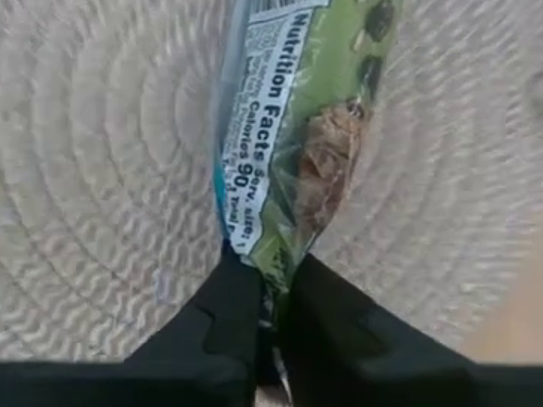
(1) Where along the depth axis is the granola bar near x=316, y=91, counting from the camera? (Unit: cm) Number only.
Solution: 9.5
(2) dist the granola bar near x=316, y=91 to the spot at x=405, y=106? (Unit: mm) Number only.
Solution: 52
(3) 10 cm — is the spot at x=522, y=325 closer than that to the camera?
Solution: no
